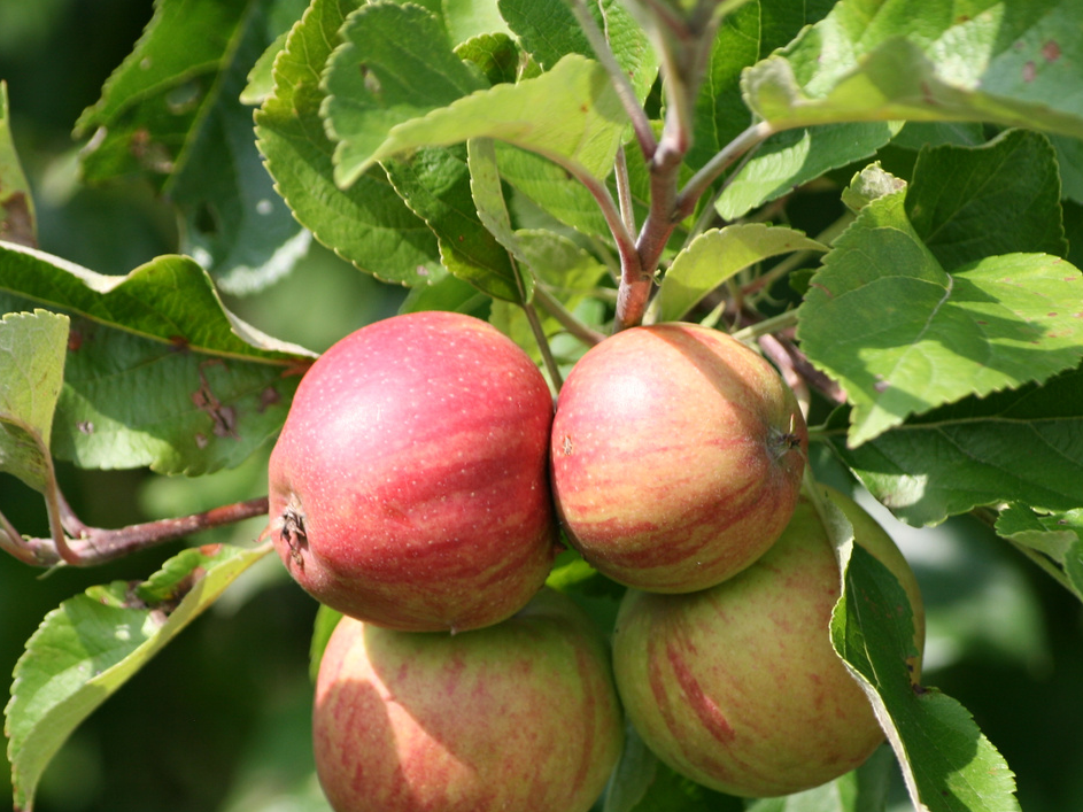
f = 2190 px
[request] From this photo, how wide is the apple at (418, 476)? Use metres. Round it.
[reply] Best guess: 0.06 m.
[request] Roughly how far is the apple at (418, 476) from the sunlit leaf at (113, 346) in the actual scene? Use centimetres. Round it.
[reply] About 10 cm apart.
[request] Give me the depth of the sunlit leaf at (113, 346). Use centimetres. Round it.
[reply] I'd say 46 cm.
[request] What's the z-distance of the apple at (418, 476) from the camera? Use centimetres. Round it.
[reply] Its depth is about 40 cm.
